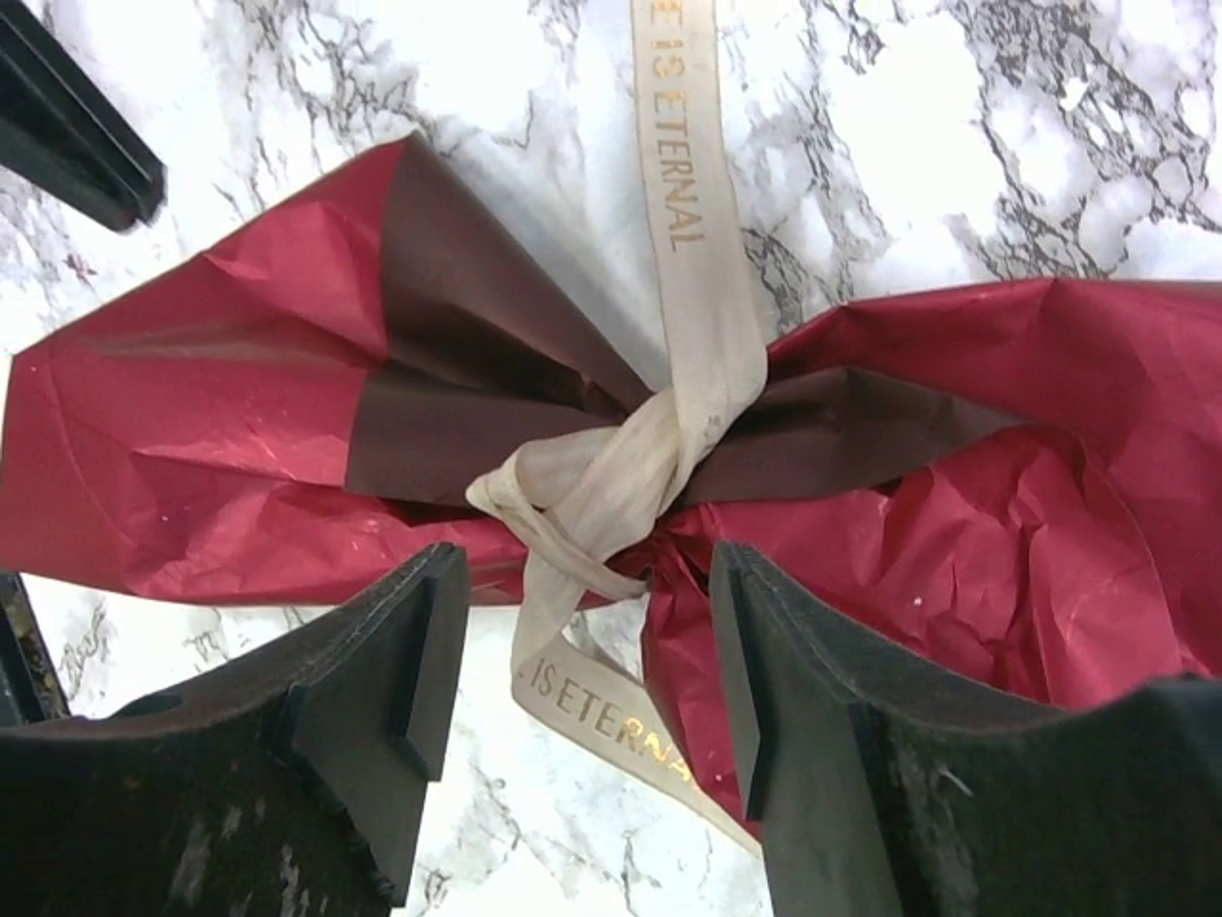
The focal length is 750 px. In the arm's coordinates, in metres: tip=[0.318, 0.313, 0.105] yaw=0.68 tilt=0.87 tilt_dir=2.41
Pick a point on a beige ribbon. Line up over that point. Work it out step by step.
Beige ribbon: at (583, 495)
Spot straight below the gripper: (618, 542)
Gap right in the picture ≈ -0.007 m
Gap up in the picture ≈ 0.012 m
Picture right, in the arm's axes = (cos(yaw), sin(yaw)) = (cos(0.68), sin(0.68)) = (0.778, 0.629)
Picture up, in the arm's axes = (-sin(yaw), cos(yaw)) = (-0.629, 0.778)
Move = gap right × picture right + gap up × picture up = -0.007 × (0.778, 0.629) + 0.012 × (-0.629, 0.778) = (-0.013, 0.005) m
New position = tip + move = (0.318, 0.313) + (-0.013, 0.005) = (0.305, 0.318) m
Length of the move = √((-0.013)² + 0.005²) = 0.014 m
Already lined up (within 0.02 m)? 0.014 < 0.02, so yes
